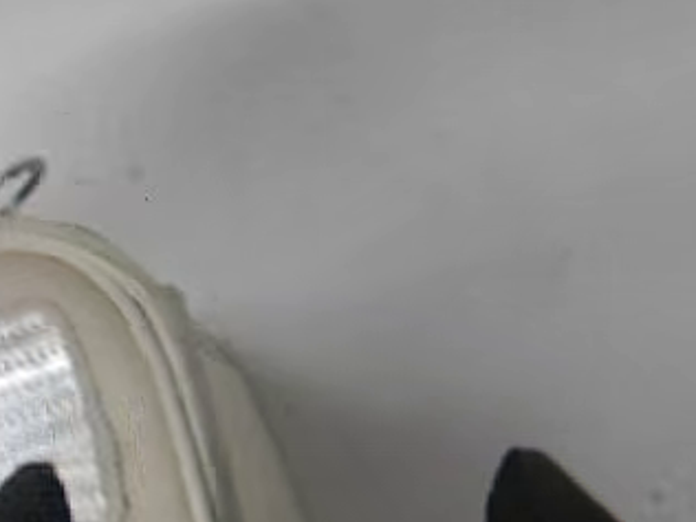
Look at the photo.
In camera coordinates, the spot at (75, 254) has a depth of 19.9 cm.
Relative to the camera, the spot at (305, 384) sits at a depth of 32.0 cm.
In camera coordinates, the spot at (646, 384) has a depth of 30.9 cm.
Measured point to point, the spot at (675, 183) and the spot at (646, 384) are 5.8 cm apart.
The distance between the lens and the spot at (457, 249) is 32.3 cm.
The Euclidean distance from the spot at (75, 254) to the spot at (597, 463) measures 17.2 cm.
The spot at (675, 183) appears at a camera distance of 31.8 cm.
